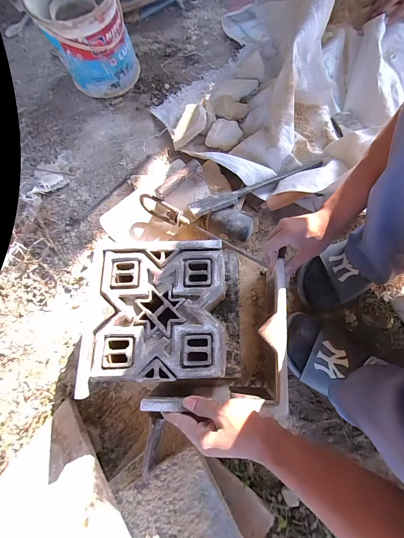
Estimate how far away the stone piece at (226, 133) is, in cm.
62.2
